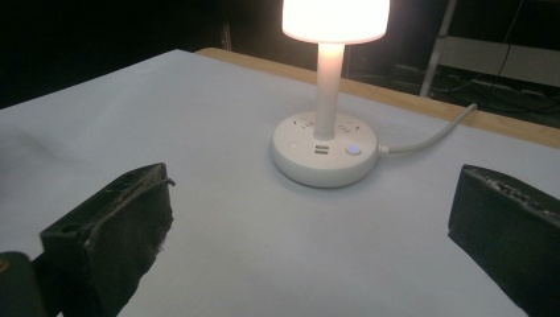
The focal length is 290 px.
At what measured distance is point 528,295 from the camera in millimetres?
64

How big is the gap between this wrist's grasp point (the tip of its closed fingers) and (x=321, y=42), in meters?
0.15

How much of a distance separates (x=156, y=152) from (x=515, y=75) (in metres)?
1.72

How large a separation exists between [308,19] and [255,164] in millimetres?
164

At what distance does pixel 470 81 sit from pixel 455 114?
1.61m

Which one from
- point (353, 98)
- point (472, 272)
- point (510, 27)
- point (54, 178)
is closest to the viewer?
point (472, 272)

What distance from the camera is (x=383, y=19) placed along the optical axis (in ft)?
0.74

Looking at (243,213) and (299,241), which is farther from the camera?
(243,213)

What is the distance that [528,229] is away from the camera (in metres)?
0.06

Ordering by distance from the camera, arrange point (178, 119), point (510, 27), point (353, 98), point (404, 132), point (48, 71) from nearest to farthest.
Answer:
point (404, 132) → point (178, 119) → point (353, 98) → point (48, 71) → point (510, 27)

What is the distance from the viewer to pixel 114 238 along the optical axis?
63 mm

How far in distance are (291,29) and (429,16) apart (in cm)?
153.5

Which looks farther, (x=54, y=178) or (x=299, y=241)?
(x=54, y=178)

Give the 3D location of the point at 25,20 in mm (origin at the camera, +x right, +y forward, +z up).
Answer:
(-526, 593, 286)

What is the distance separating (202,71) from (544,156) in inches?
20.69

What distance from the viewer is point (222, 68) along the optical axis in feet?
1.83

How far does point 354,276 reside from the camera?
220 mm

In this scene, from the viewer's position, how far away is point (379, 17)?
8.74 inches

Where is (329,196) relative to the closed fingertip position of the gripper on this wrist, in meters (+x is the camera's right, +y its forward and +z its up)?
(0.041, 0.176, -0.031)

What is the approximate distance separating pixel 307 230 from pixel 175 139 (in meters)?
0.22

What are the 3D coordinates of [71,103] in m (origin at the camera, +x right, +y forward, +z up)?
(-0.330, 0.453, 0.087)

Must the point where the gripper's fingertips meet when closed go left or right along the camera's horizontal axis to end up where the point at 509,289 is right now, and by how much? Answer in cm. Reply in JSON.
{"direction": "right", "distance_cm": 4.6}

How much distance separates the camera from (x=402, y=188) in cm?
29.5

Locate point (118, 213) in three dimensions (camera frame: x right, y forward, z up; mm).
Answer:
(-36, 64, -12)

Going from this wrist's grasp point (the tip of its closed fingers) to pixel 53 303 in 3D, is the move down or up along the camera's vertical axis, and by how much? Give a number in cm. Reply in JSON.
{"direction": "down", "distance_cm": 2.2}

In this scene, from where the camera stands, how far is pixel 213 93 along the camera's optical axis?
0.47 m

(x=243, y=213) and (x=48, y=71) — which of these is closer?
(x=243, y=213)
